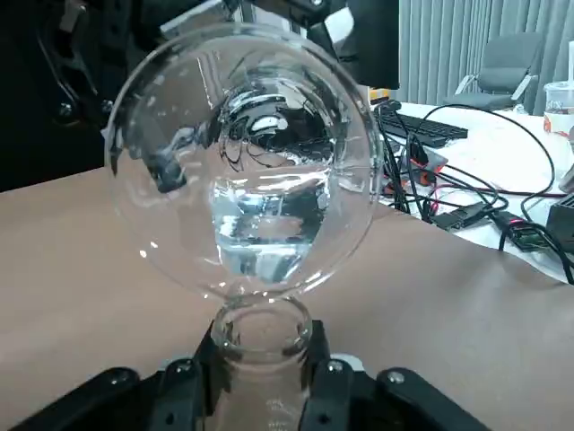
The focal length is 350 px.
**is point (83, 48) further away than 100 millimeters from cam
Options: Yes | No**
Yes

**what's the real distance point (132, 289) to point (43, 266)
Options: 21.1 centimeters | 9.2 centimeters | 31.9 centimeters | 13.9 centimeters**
21.1 centimeters

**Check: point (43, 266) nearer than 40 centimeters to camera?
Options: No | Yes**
No

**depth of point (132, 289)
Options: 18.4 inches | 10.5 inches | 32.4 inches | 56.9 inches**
18.4 inches

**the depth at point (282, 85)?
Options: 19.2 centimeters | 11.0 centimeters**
19.2 centimeters

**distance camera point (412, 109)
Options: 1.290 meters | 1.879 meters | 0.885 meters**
1.290 meters

